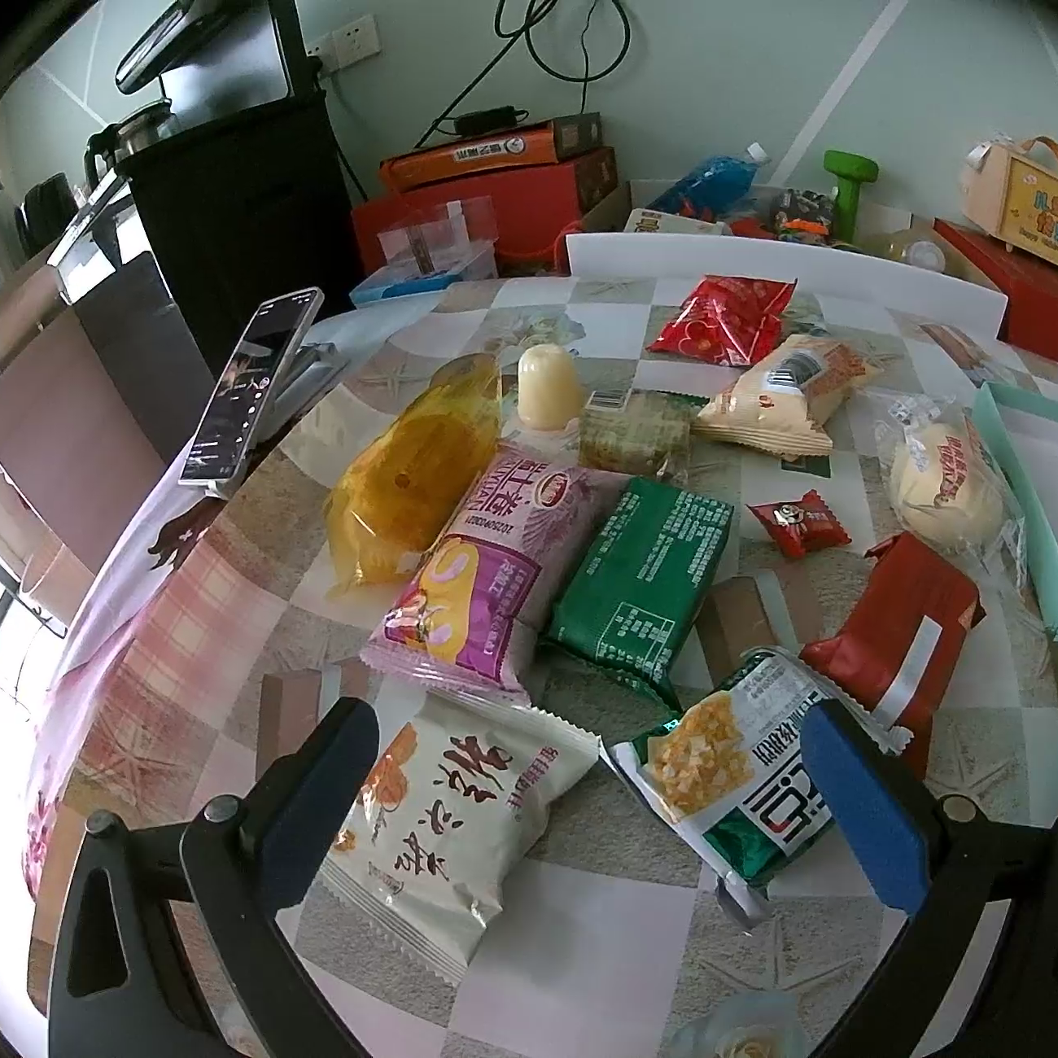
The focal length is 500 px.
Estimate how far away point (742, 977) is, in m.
0.100
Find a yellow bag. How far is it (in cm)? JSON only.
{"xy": [418, 481], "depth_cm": 18.2}
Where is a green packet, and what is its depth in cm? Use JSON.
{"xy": [646, 579], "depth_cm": 16.1}
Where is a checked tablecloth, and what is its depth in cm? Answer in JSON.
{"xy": [589, 961], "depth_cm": 10.9}
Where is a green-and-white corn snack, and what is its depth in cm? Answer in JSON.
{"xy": [719, 766], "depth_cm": 11.9}
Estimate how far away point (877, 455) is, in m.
0.220
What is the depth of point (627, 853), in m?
0.130
